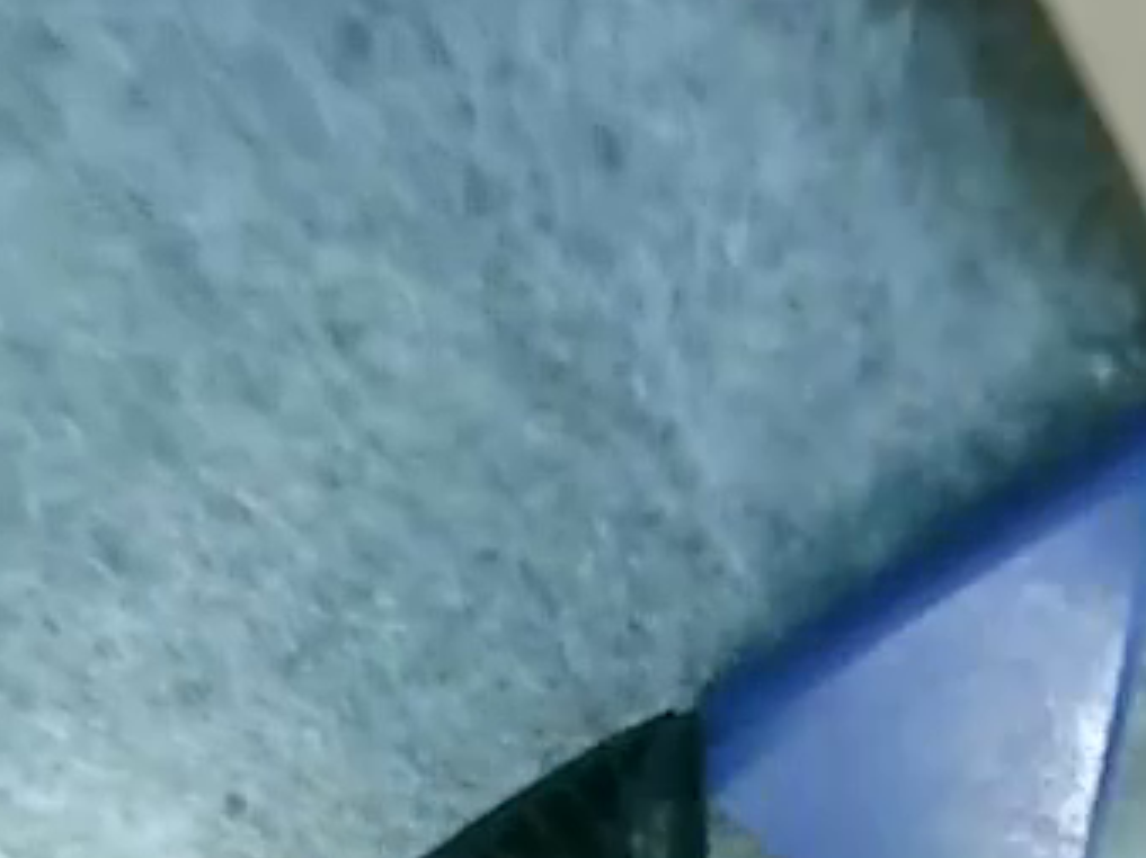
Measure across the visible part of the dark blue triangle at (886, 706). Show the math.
True size: about 3.1 cm
Endpoints: (725, 673), (1116, 755)
Apparent size = sqrt((1116 - 725)^2 + (755 - 673)^2) = 400 px
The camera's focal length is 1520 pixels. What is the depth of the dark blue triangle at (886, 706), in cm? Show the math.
Distance from the camera = focal length * true size / apparent size = 1520 * 3.1 / 400 = 11.8 cm
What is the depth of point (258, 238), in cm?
10.8
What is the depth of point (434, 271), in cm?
10.9
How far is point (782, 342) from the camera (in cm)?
11.0
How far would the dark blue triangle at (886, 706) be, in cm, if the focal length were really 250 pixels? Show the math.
Distance from the camera = focal length * true size / apparent size = 250 * 3.1 / 400 = 1.9 cm
